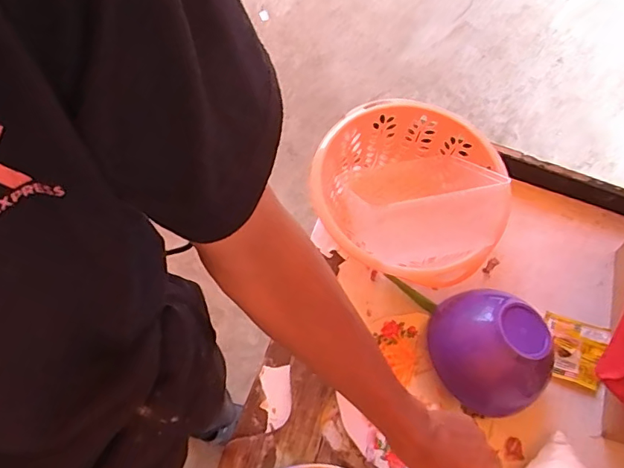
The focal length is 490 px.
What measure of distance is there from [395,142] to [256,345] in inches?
30.89

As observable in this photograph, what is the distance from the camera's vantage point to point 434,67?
5.598ft

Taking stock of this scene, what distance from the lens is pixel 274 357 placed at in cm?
60.9

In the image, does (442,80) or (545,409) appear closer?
(545,409)

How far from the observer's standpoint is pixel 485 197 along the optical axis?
0.645 meters

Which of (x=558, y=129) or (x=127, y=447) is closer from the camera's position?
(x=127, y=447)

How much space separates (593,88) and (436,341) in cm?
145.9

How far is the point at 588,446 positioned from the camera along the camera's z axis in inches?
22.90

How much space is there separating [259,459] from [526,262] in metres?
0.439

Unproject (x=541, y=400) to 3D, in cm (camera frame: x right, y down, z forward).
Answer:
(28.4, 20.6, 60.7)

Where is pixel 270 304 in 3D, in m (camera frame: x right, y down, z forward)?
(-0.029, 0.050, 0.349)

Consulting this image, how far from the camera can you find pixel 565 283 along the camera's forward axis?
2.212 ft

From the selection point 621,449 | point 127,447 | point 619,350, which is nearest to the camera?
point 127,447

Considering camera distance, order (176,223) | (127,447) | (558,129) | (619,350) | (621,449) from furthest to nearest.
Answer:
1. (558,129)
2. (621,449)
3. (619,350)
4. (127,447)
5. (176,223)

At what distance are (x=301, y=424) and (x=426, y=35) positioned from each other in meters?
1.579

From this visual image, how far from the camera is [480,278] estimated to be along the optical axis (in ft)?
2.176

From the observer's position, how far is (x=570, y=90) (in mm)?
1654

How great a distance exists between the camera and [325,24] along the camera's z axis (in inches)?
67.33

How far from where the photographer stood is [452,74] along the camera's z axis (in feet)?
5.549

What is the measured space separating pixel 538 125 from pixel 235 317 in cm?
116.4

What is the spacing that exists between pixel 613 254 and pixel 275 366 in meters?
0.482

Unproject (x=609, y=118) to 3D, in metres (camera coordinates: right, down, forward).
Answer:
(0.977, -0.380, 1.615)

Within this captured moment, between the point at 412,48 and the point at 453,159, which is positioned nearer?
the point at 453,159
